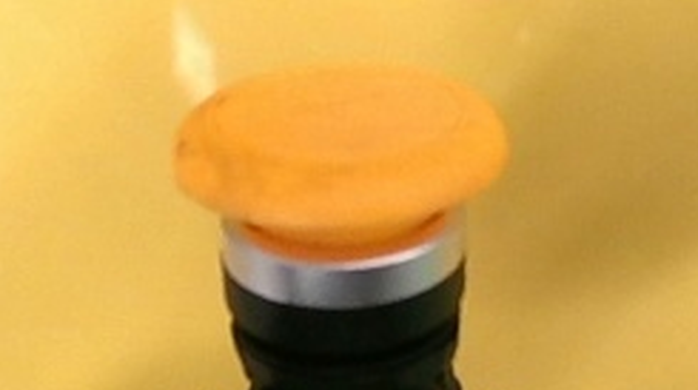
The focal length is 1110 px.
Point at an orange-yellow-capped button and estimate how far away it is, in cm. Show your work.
Location: (337, 157)
Edges: (178, 159), (505, 159)
Span in the image = 505 - 178 = 327 px
Physical span ~ 3.7 cm
Distance = focal length * physical span / span in the image = 1110 * 3.7 / 327 = 12.6 cm
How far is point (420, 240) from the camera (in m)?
0.12
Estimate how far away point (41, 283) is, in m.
0.21
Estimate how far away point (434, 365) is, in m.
0.13
